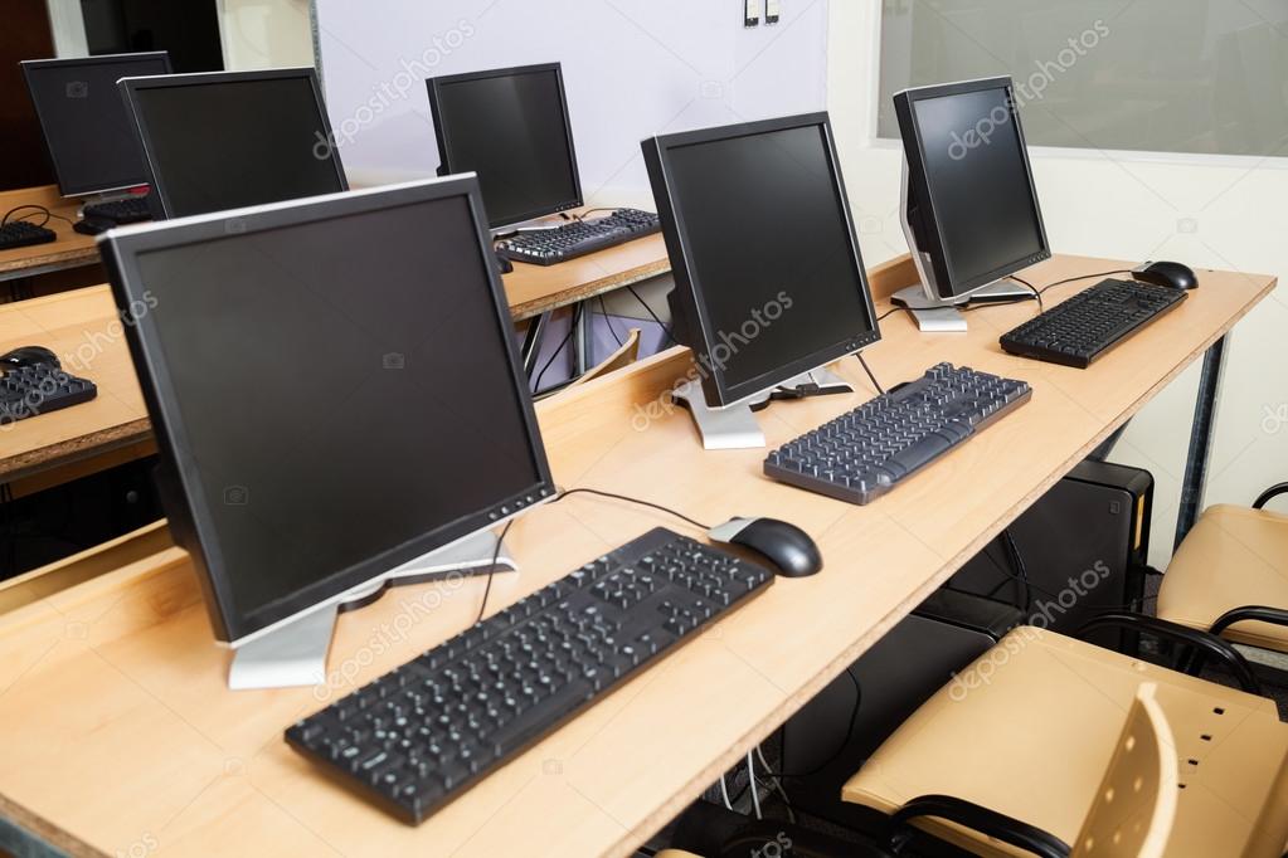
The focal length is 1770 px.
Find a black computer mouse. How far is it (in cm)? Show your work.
Pixel: (773, 545)
Edges: (713, 527), (822, 562)
Apparent size = sqrt((822 - 713)^2 + (562 - 527)^2) = 114 px
Real size: about 9.8 cm
Depth = focal length * real size / apparent size = 1770 * 9.8 / 114 = 152.2 cm
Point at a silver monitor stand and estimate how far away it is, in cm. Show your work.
Pixel: (319, 625)
Edges: (228, 682), (496, 537)
Apparent size = sqrt((496 - 228)^2 + (682 - 537)^2) = 305 px
Real size: about 24.1 cm
Depth = focal length * real size / apparent size = 1770 * 24.1 / 305 = 139.9 cm
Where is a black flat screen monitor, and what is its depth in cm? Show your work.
Pixel: (329, 389)
Edges: (325, 601), (329, 195)
Apparent size = sqrt((329 - 325)^2 + (601 - 195)^2) = 406 px
Real size: about 32.1 cm
Depth = focal length * real size / apparent size = 1770 * 32.1 / 406 = 139.9 cm
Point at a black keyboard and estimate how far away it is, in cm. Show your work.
Pixel: (521, 671)
Edges: (329, 770), (738, 559)
Apparent size = sqrt((738 - 329)^2 + (770 - 559)^2) = 460 px
Real size: about 34.4 cm
Depth = focal length * real size / apparent size = 1770 * 34.4 / 460 = 132.4 cm
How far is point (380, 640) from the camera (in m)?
1.427
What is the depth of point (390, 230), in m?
1.459
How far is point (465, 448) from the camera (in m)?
1.502
